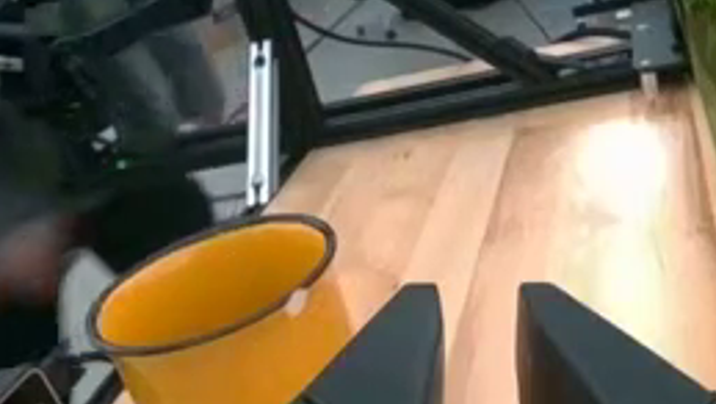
distance from camera to the spot at pixel x=344, y=95? The distance between the camera and the spot at pixel x=344, y=95 comes out to 34.2 inches.
How much farther from the camera is the spot at pixel x=178, y=139 than the spot at pixel x=579, y=161? The depth gap between the spot at pixel x=579, y=161 and the farther spot at pixel x=178, y=139 is 11.3 inches.
Does the spot at pixel x=288, y=369 or the spot at pixel x=302, y=23 sit farther from the camera? Of the spot at pixel x=288, y=369 and the spot at pixel x=302, y=23, the one sitting further away is the spot at pixel x=302, y=23.
Depth estimate for the spot at pixel x=565, y=15, please. In this image, the depth of the spot at pixel x=565, y=15 is roughly 40.7 inches.
Find the depth of the spot at pixel x=637, y=186. From the viewpoint of this photo, the spot at pixel x=637, y=186 is 22.0 inches away.
